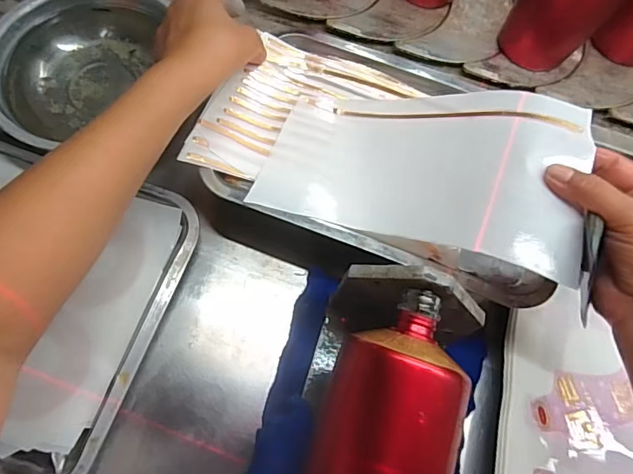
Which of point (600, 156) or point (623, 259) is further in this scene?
point (600, 156)

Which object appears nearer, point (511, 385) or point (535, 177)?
point (535, 177)

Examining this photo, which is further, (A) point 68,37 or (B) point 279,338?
(A) point 68,37

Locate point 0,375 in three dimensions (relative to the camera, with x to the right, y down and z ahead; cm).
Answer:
(-16.3, 7.2, 24.0)

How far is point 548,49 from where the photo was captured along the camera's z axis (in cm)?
51.6

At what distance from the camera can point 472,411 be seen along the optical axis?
411 millimetres

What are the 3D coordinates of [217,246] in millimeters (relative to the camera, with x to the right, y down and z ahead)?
(-91, 9, 440)

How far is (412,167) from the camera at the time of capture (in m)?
0.40

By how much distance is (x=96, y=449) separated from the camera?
0.35 meters

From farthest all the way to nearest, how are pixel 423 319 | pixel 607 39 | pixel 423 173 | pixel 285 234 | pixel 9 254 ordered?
pixel 607 39 > pixel 285 234 > pixel 423 173 > pixel 423 319 > pixel 9 254

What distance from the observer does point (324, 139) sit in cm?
43.1

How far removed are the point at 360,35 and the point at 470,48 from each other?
121 millimetres

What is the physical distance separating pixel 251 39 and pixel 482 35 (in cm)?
28.8

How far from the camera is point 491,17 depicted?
1.839 feet

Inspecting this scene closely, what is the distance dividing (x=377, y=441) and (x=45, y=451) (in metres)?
0.24

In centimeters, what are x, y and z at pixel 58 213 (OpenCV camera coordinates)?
(-14.2, -1.3, 25.5)

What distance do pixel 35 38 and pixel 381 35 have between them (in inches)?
13.93

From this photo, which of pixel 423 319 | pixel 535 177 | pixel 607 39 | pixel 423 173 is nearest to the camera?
pixel 423 319

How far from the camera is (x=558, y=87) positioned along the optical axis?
0.52 meters

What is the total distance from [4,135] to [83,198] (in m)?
0.20

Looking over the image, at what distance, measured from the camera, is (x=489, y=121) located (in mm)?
391

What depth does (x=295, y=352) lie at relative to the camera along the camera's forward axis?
40.9cm

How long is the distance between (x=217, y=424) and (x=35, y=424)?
0.446 ft
